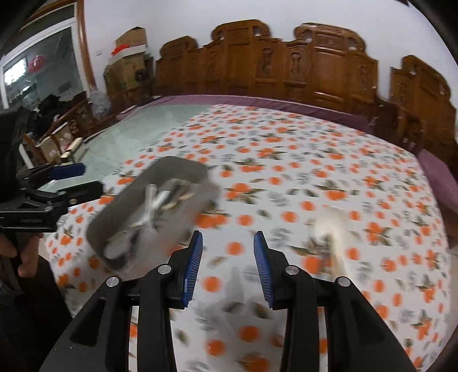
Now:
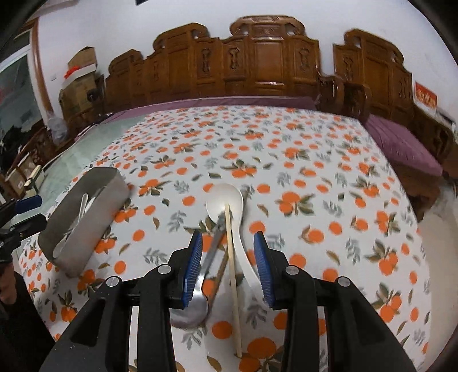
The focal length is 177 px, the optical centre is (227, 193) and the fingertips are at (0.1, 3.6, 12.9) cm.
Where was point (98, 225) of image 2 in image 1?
[180, 227]
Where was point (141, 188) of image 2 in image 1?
[227, 191]
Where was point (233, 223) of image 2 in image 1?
[336, 247]
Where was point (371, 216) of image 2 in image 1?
[424, 252]
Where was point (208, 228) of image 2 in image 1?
[310, 250]
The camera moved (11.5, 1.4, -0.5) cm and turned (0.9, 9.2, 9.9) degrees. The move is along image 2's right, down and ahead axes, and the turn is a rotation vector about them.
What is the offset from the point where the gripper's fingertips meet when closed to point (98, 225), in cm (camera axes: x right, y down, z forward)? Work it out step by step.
Match in image 1: (180, 227)
Lens distortion: too large to triangulate
Estimated depth ≈ 22.4 cm
Right of the camera ≈ -20.7 cm
Down from the camera ≈ 5.2 cm
From the fingertips = (right, down, depth) − fingertips = (-20.7, 5.2, 22.4) − (0.1, 3.6, 12.9) = (-20.8, 1.6, 9.5) cm
Between the fingers? no
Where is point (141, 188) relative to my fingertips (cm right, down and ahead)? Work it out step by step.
Match in image 1: (227, 191)
Lens distortion: too large to triangulate
Estimated depth ≈ 30.7 cm
Right of the camera ≈ -16.4 cm
Down from the camera ≈ -0.9 cm
From the fingertips = (right, down, depth) − fingertips = (-16.4, -0.9, 30.7) − (0.1, 3.6, 12.9) = (-16.5, -4.5, 17.8) cm
Between the fingers? no
